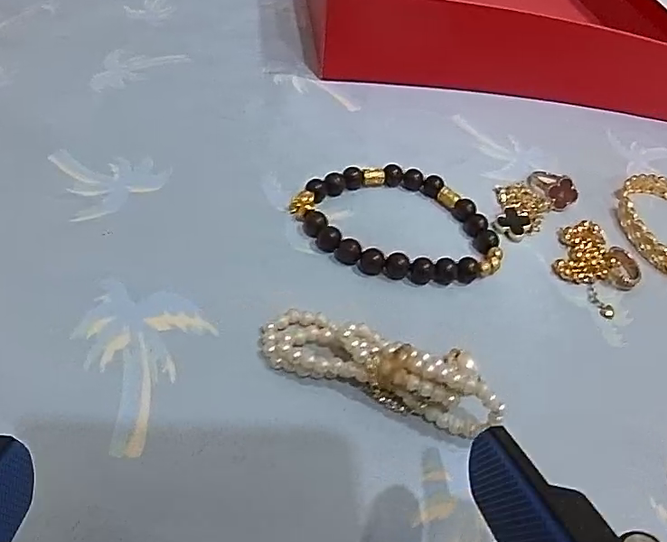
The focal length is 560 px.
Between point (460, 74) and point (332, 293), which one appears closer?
point (332, 293)

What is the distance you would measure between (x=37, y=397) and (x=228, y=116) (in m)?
0.14

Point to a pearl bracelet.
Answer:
(382, 376)

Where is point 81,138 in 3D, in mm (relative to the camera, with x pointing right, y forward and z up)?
(-104, 211, 56)

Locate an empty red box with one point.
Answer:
(482, 14)

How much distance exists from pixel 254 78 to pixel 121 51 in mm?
80

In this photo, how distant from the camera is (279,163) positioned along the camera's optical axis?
21.2 centimetres

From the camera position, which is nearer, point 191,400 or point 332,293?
point 191,400

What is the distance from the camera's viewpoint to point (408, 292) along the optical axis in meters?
0.18

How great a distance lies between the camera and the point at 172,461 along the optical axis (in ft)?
0.43

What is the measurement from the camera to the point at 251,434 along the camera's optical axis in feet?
0.45

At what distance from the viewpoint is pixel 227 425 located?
139mm

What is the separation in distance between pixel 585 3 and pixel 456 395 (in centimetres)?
39.6

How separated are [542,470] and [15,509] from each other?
0.431 feet

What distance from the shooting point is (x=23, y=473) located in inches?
3.72

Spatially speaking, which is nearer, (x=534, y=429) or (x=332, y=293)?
(x=534, y=429)

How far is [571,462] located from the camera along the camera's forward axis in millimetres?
143

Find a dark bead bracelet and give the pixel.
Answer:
(396, 222)

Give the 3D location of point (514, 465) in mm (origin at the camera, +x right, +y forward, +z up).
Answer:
(35, 98, -36)

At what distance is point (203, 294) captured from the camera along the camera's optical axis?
166 millimetres
